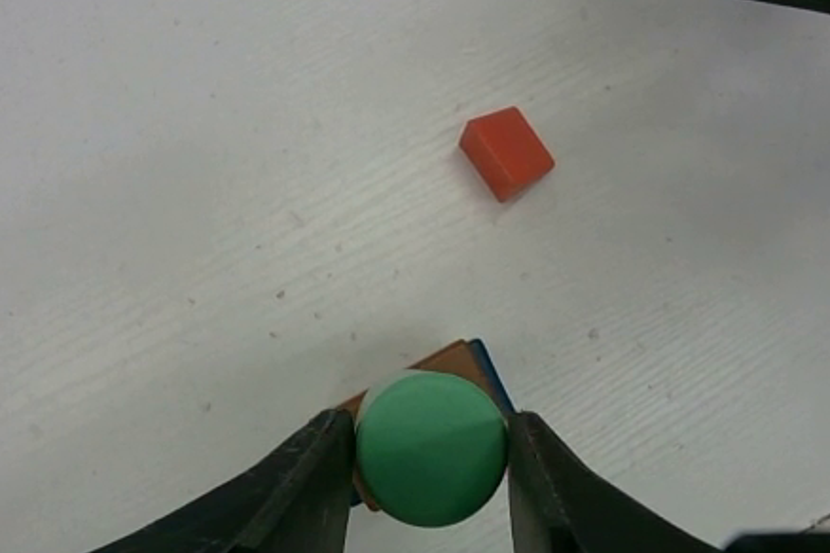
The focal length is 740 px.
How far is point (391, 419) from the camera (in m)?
0.140
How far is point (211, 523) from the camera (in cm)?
8.8
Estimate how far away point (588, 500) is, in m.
0.096
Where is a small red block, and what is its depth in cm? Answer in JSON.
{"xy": [499, 144], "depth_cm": 27.0}
